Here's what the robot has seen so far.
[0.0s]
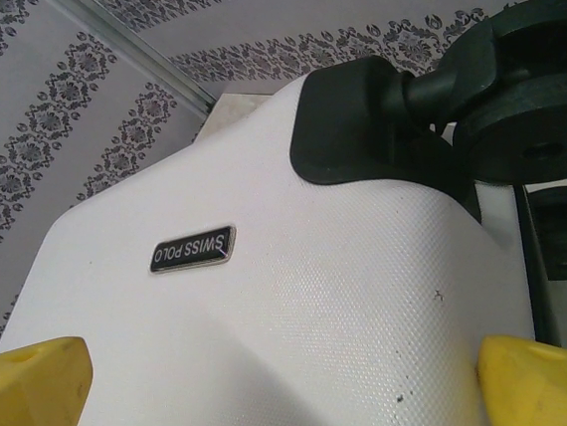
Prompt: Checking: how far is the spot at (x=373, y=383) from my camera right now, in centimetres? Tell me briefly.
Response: Maybe 9.3 cm.

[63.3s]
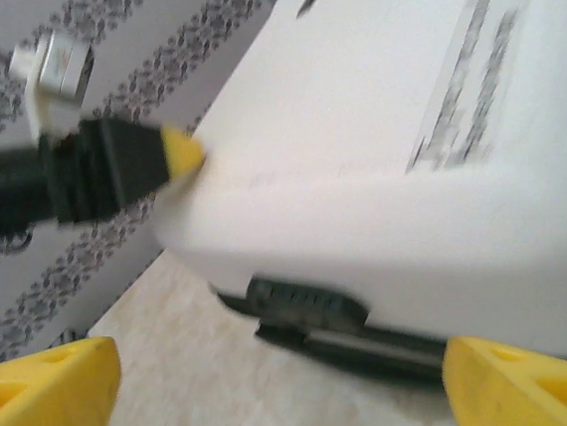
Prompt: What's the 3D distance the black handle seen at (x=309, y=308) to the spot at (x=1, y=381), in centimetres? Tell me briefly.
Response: Around 15.6 cm.

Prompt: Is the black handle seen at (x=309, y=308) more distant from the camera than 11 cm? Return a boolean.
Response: true

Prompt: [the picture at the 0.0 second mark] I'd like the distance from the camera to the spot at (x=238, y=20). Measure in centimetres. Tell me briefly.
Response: The spot at (x=238, y=20) sits about 45.2 cm away.

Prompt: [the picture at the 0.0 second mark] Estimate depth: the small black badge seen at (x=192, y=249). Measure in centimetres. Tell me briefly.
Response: About 16.3 cm from the camera.

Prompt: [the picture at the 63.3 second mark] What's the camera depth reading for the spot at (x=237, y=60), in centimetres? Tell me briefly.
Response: Somewhere near 75.2 cm.

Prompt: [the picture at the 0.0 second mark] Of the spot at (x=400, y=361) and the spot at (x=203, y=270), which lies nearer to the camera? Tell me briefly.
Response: That's the spot at (x=400, y=361).

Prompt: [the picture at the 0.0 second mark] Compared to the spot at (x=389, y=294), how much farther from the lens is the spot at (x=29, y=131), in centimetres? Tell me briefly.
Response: Roughly 52.1 cm farther from the camera.

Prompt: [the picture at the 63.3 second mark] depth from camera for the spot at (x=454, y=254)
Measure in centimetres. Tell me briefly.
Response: Estimated at 14.2 cm.

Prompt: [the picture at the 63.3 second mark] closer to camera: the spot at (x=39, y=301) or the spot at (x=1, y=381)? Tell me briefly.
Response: the spot at (x=1, y=381)

